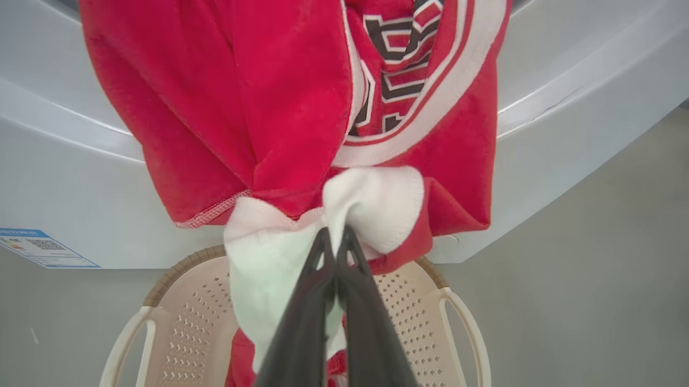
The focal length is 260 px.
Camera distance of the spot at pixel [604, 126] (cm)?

18.3 cm.

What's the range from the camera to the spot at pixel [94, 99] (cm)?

14.8 cm.

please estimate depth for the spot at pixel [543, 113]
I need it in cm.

16.9 cm.

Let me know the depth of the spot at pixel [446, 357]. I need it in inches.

8.8 in.

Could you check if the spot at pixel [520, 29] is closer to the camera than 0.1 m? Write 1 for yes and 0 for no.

0

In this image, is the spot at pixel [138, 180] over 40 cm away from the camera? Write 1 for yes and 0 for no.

0

